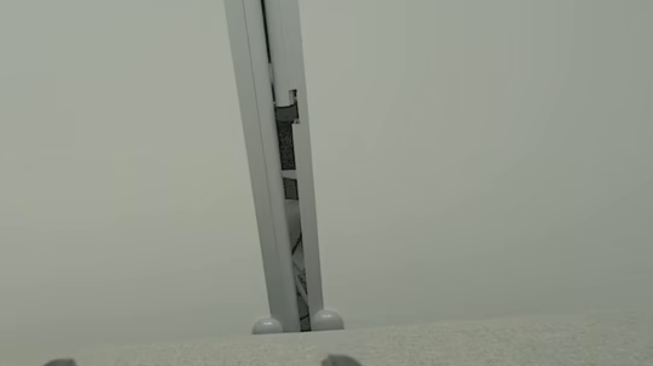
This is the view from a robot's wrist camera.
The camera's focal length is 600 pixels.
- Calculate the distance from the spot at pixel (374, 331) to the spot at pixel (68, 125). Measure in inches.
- 17.2 in
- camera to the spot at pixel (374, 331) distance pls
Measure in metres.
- 0.437 m
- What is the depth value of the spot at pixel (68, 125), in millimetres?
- 668 mm
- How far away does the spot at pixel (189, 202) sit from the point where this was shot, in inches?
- 27.5 in
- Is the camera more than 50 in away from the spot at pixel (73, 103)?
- No
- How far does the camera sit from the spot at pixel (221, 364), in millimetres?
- 393 mm
